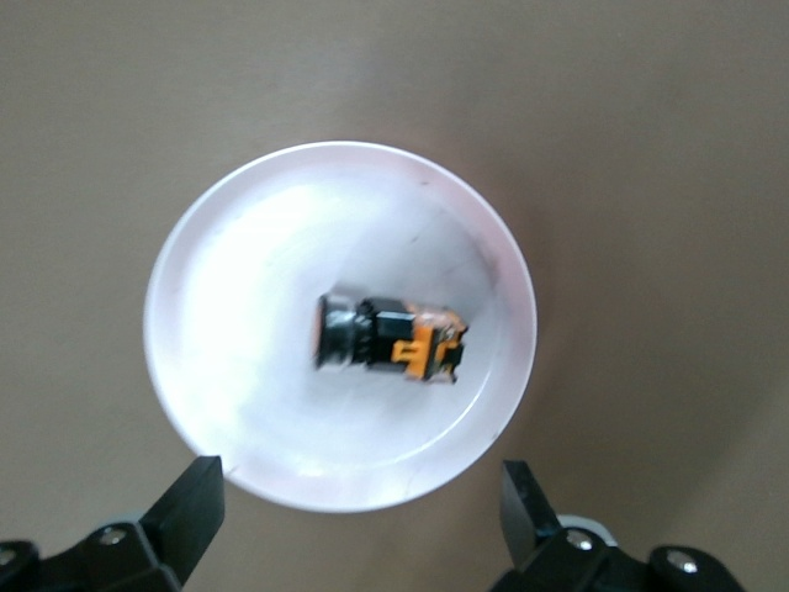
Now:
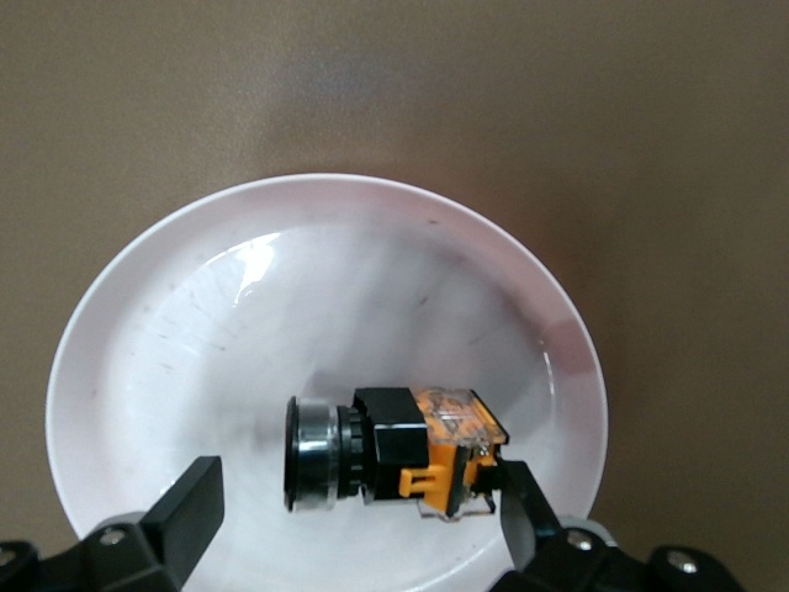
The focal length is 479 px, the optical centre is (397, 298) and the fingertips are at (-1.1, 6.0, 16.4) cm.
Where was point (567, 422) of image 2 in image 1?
[510, 335]
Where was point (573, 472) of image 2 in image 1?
[512, 371]
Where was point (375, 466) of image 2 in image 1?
[377, 340]
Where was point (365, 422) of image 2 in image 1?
[371, 314]
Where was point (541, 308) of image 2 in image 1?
[496, 251]
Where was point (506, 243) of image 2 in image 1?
[475, 202]
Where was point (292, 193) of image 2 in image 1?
[330, 154]
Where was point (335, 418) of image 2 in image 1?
[352, 309]
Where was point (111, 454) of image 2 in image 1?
[186, 331]
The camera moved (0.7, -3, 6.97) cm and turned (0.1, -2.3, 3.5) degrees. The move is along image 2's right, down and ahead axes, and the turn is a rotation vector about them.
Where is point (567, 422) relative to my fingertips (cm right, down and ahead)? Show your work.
Same point in image 1: (510, 335)
Lens distortion: small
Corrected for the turn = (510, 335) rotated by (-0.1, 2.3, -3.5) degrees = (533, 329)
Shift in y = 329 - 422 = -93 px
Pixels from centre = 329 - 298 = 31 px
Depth = (focal length · move down - pixels from centre · move ahead) / shift = (479 · (-3) - 31 · 6.97) / (-93) = (-1437 - 216.07) / (-93) = -1653.07 / (-93) = 17.8 cm
Right of the camera = (x - centre x) · depth / focal length = (567 - 397) · 17.8 / 479 = 6.3 cm
Down from the camera = (y - centre y) · depth / focal length = (422 - 298) · 17.8 / 479 = 4.6 cm
Offset = (right, down, depth) - fingertips = (6.3, 4.6, 17.8) - (-1.1, 6.0, 16.4) = (7.4, -1.4, 1.4) cm
Between the fingers? no
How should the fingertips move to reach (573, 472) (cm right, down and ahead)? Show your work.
Same point in image 1: (512, 371)
Lens distortion: small
Corrected for the turn = (512, 371) rotated by (-0.1, 2.3, -3.5) degrees = (537, 365)
Shift in y = 365 - 472 = -107 px
Pixels from centre = 365 - 298 = 67 px
Depth = (focal length · move down - pixels from centre · move ahead) / shift = (479 · (-3) - 67 · 6.97) / (-107) = (-1437 - 466.99) / (-107) = -1903.99 / (-107) = 17.8 cm
Right of the camera = (x - centre x) · depth / focal length = (573 - 397) · 17.8 / 479 = 6.5 cm
Down from the camera = (y - centre y) · depth / focal length = (472 - 298) · 17.8 / 479 = 6.5 cm
Offset = (right, down, depth) - fingertips = (6.5, 6.5, 17.8) - (-1.1, 6.0, 16.4) = (7.6, 0.5, 1.4) cm
Between the fingers? no
